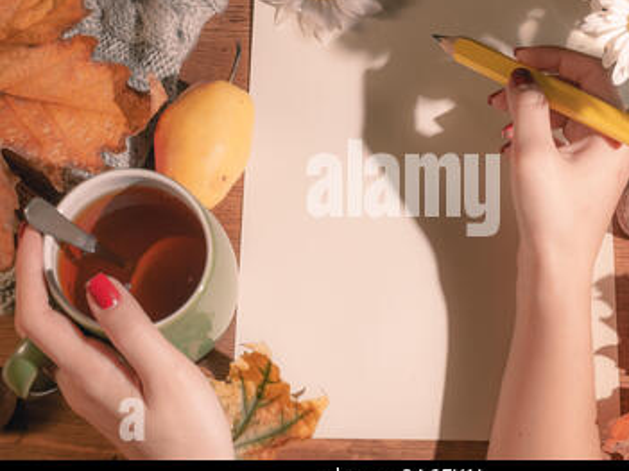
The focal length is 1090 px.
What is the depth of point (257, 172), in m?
0.63
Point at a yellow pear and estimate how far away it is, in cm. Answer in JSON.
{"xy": [206, 140], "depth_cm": 59.0}
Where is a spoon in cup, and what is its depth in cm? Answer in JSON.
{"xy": [67, 231], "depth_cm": 52.2}
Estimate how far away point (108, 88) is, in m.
0.60
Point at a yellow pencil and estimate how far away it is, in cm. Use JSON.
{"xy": [554, 94], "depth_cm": 58.1}
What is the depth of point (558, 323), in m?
0.59
